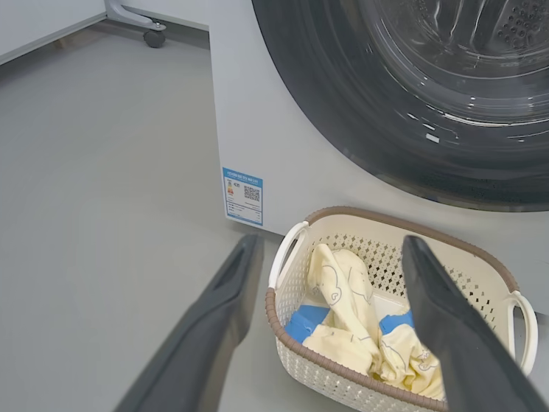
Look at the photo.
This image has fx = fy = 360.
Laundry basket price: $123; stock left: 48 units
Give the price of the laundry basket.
$123
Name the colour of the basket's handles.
White
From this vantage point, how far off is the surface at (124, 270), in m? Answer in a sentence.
The camera sees the surface at (124, 270) at a depth of 0.593 meters.
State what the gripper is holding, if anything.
Nothing
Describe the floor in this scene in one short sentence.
The floor is smooth, plain and grey.
